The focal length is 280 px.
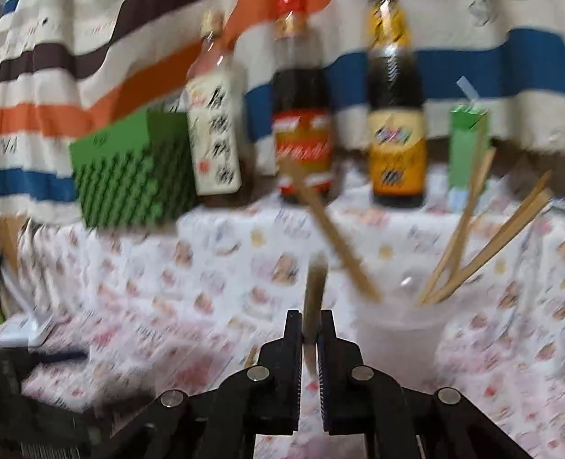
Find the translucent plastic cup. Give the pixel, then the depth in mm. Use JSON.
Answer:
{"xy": [400, 326], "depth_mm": 179}

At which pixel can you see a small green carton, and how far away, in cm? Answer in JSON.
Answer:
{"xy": [468, 146], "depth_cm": 21.8}

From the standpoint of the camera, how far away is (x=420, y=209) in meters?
0.262

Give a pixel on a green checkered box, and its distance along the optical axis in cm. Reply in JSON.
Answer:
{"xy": [135, 170], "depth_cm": 28.6}

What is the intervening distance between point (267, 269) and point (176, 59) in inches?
13.40

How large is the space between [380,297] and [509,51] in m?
0.279

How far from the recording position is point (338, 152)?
1.181 feet

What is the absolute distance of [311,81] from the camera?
268 millimetres

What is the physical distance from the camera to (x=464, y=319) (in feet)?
0.846

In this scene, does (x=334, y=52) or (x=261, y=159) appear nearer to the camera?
(x=334, y=52)

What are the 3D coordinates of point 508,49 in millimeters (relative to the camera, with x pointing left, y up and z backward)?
(-217, 188, -166)

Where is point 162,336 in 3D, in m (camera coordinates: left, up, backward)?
(0.164, -0.139, -0.331)

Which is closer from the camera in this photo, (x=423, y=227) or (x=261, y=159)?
(x=423, y=227)

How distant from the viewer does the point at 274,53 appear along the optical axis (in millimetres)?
275

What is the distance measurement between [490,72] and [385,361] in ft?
1.091

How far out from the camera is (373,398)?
61 millimetres

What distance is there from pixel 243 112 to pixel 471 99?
0.884 ft

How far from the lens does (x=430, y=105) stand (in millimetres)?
271

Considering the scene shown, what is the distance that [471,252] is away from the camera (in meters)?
0.233

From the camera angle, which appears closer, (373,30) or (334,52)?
(373,30)

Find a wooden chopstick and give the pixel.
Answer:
(314, 285)
